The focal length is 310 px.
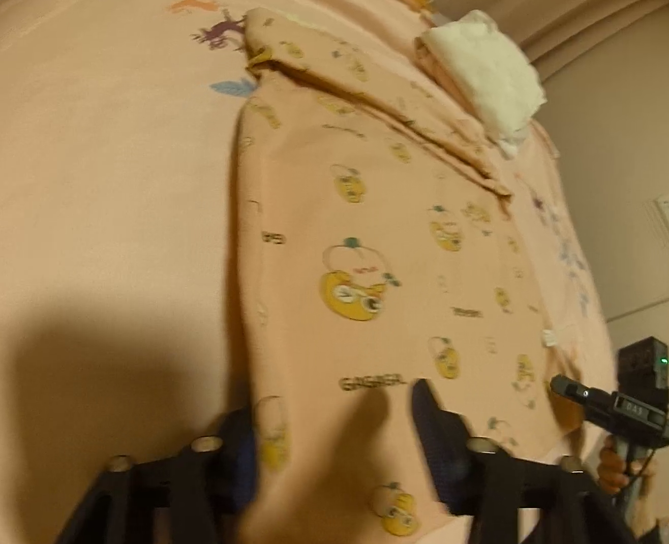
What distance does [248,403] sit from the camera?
0.100m

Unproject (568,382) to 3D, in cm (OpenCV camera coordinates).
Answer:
(21.9, 9.7, 22.0)

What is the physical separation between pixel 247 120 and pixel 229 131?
0.012 metres

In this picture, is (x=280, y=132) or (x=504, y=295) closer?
(x=280, y=132)

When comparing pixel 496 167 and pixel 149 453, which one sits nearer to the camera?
pixel 149 453

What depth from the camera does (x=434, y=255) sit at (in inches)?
8.16

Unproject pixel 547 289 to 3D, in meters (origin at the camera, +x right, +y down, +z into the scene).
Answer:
(0.286, 0.016, 0.353)

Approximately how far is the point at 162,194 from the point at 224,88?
106 millimetres

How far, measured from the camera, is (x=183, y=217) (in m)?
0.119

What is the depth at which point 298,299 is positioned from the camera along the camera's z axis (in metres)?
0.131

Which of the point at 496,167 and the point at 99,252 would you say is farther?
the point at 496,167

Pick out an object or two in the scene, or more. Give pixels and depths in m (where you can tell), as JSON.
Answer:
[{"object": "pink bed", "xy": [70, 171]}, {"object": "printed garment", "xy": [375, 242], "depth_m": 0.176}]

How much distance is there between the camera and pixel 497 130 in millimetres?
498

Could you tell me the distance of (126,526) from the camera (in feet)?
0.128

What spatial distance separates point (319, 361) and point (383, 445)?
1.84 inches

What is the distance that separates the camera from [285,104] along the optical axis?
0.186 metres

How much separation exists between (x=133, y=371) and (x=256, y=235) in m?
0.075

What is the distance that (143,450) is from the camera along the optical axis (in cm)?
7.4
